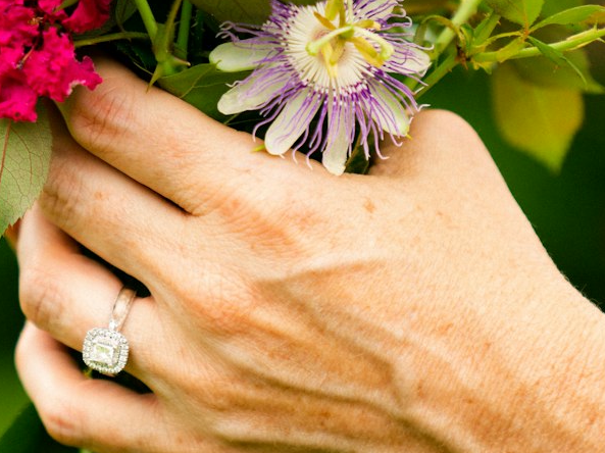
Query: Please report the distance between the lens and the diamond ring. I need it in cm.
Result: around 37.4 cm
